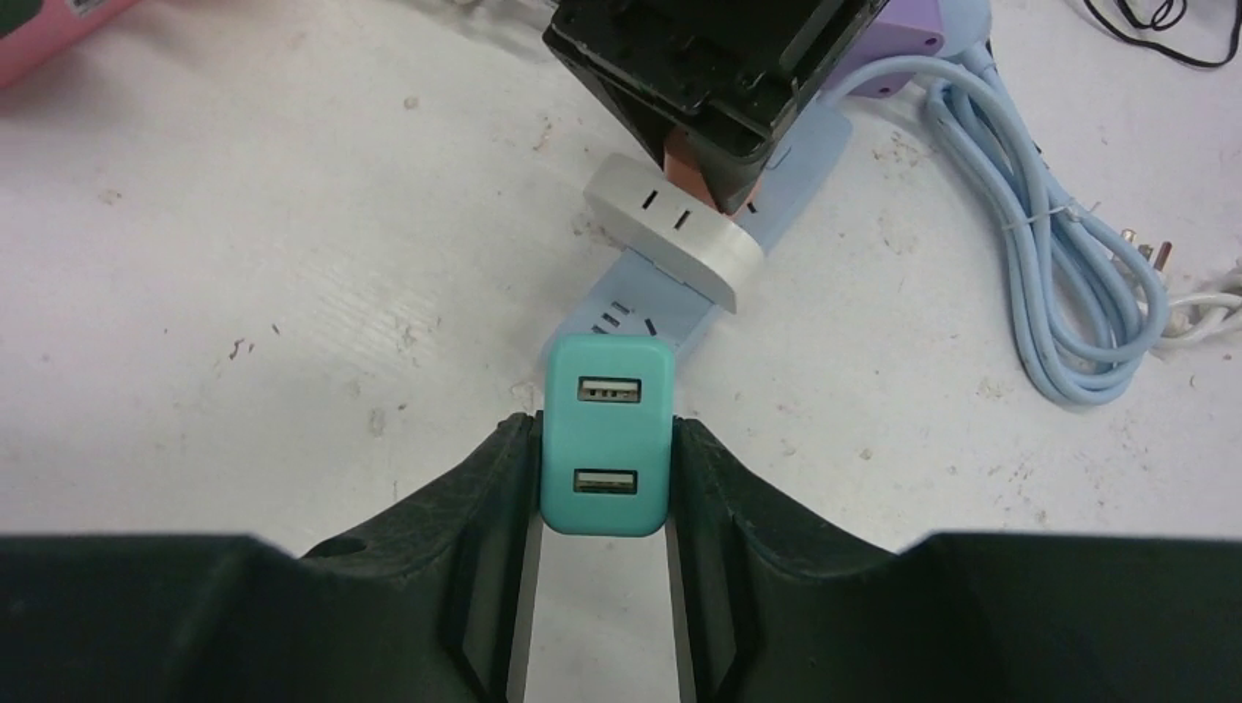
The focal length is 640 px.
Query: please estimate depth for the white adapter @ (649, 213)
[centimetres]
Result: 20.2 cm
Query: Could you estimate how far the teal plug @ (610, 369) is from the camera in centimetres?
Result: 13.0 cm
Query: To grasp the teal plug @ (610, 369), what opening width is needed in centimetres?
Result: 2.6 cm
Query: The white adapter @ (649, 213) — real length in centimetres?
Result: 6.0 cm
Query: What length does the teal plug @ (610, 369) have in centimetres?
Result: 4.1 cm
